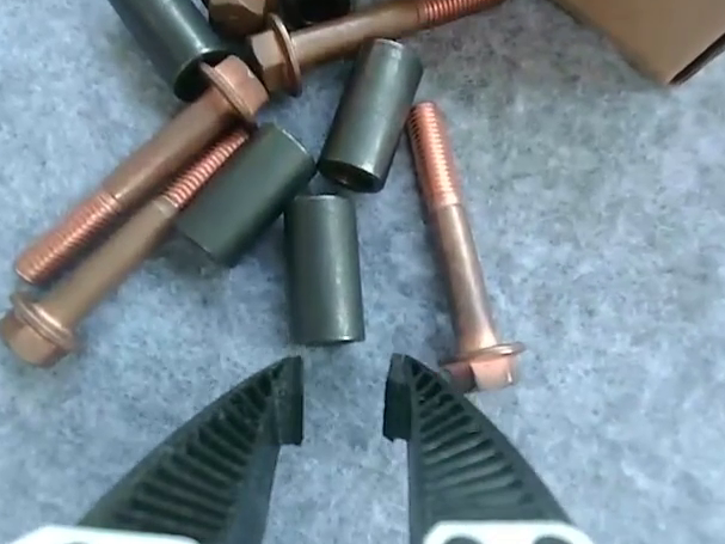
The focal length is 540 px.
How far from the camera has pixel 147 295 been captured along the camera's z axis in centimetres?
13.3

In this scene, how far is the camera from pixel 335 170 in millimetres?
130

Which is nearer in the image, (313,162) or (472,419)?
(472,419)

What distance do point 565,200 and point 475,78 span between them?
0.040m

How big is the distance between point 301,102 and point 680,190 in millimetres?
102

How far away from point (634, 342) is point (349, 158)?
85 mm

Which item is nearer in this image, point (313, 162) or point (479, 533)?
point (479, 533)

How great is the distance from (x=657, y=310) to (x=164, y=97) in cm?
13.7

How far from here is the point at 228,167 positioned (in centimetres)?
12.6

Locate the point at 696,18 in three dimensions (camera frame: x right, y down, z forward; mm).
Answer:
(76, -58, 125)

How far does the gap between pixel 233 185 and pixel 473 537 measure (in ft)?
0.285

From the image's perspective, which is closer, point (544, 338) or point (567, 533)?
point (567, 533)

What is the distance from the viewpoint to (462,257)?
0.428ft

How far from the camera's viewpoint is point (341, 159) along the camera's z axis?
12.6 centimetres

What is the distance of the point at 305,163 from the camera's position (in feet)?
0.415

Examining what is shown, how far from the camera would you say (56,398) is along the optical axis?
0.128 meters

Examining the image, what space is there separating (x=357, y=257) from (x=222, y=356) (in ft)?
0.134

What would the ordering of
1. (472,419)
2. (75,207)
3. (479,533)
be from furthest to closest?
1. (75,207)
2. (472,419)
3. (479,533)

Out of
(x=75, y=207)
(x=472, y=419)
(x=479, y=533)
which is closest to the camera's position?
(x=479, y=533)

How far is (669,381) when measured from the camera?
13.7cm

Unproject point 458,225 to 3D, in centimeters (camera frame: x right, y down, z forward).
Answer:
(2.3, -1.1, 13.2)

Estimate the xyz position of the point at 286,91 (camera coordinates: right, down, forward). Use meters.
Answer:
(-0.020, -0.046, 0.139)

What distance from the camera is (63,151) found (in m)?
0.136
